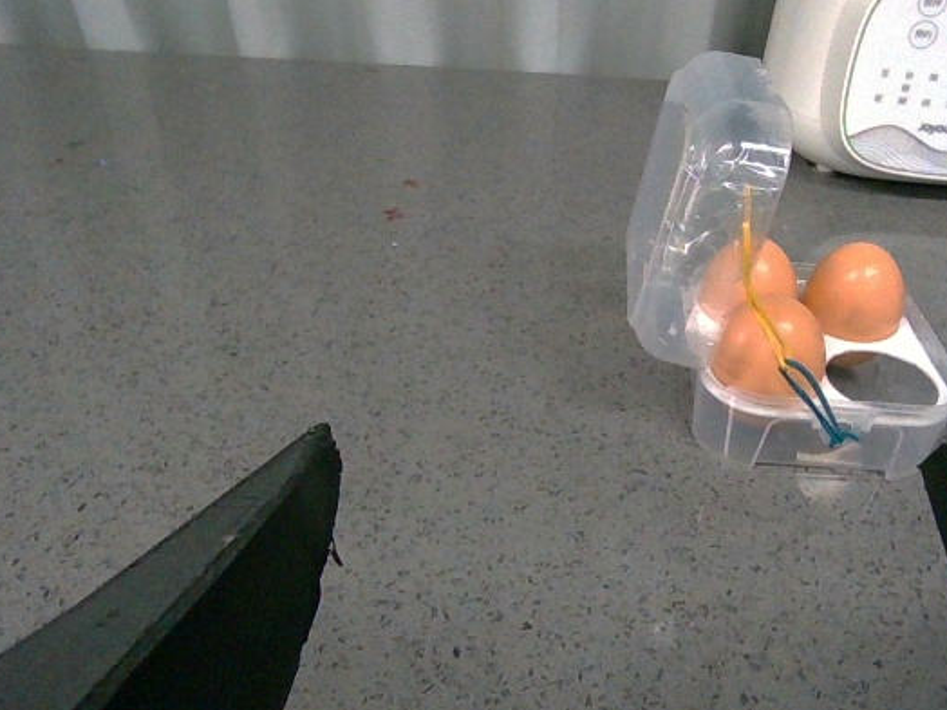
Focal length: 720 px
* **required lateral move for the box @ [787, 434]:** right
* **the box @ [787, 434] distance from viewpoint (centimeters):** 26
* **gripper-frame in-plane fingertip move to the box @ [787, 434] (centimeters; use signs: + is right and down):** (7, 10)
